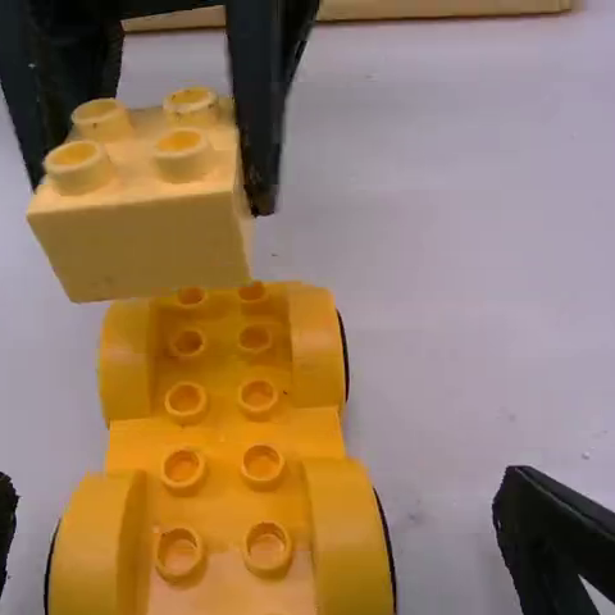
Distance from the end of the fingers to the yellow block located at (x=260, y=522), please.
0.005m.
